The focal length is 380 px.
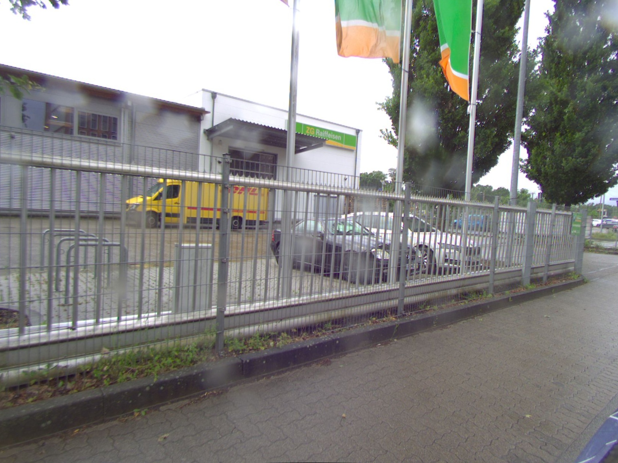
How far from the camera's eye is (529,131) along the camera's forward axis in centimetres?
2073

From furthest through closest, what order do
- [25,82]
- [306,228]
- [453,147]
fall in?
[453,147] → [306,228] → [25,82]

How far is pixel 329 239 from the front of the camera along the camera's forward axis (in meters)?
4.17

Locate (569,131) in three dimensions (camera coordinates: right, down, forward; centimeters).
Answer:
(1311, -486, 1912)

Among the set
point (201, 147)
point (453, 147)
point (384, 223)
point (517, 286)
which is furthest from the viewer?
point (201, 147)

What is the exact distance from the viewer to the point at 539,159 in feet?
67.6

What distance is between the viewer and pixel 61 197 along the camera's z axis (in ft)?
8.12

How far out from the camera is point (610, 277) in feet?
32.1

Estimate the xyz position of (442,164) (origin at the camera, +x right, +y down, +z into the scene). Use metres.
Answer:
(4.32, -2.11, 12.40)

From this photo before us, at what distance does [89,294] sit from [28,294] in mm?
764

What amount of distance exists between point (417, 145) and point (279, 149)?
1792cm

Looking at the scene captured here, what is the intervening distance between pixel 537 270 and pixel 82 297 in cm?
833

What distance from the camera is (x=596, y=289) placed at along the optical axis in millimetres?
8278

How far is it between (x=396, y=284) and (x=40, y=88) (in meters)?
5.68

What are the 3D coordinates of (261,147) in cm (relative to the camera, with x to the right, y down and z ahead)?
(-337, -576, 2722)

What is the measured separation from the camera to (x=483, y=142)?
1033 centimetres

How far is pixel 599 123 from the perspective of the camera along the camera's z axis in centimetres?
1831

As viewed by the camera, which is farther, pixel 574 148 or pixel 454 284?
pixel 574 148

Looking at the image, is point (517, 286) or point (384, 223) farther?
point (517, 286)

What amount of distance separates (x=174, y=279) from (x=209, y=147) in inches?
741

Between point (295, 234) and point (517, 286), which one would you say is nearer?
point (295, 234)

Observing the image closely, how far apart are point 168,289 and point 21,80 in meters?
4.27

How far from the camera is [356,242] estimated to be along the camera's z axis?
4452 millimetres
